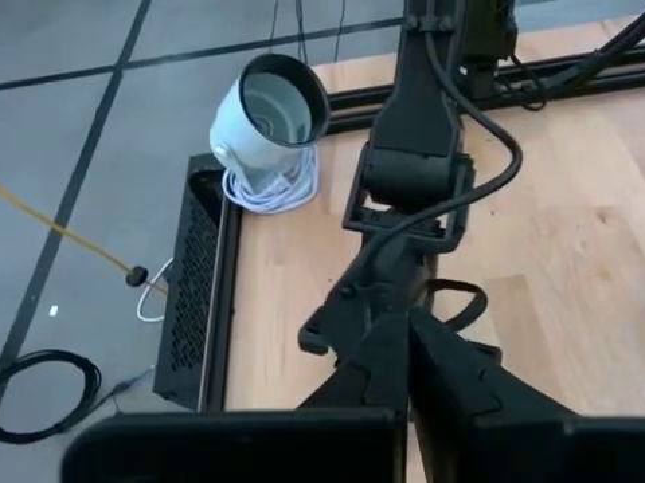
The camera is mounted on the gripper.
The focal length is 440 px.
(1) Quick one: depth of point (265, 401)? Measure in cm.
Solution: 46.8 centimetres.
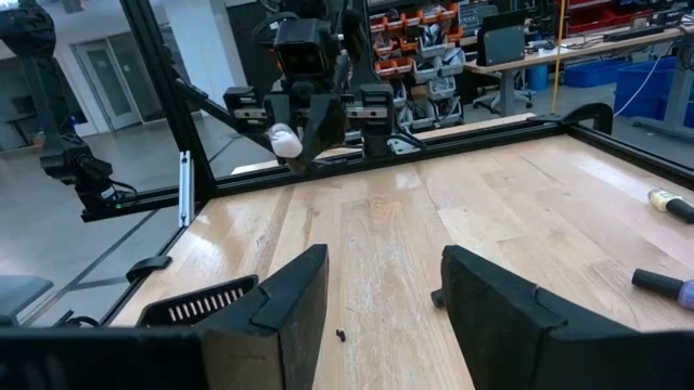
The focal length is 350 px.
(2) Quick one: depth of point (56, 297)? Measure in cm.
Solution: 200.1 centimetres.
